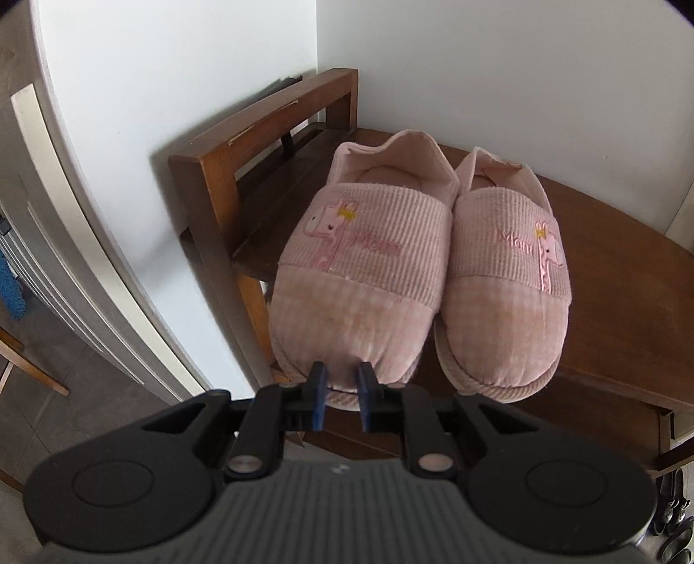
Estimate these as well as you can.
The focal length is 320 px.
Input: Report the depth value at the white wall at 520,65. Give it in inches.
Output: 11.1 inches.
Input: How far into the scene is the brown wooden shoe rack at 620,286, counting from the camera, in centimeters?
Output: 22.3 centimeters.
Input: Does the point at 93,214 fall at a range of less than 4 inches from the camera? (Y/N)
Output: N.
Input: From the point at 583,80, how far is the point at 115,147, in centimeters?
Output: 49.7 centimeters.
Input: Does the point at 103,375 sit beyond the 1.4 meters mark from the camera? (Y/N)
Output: N.
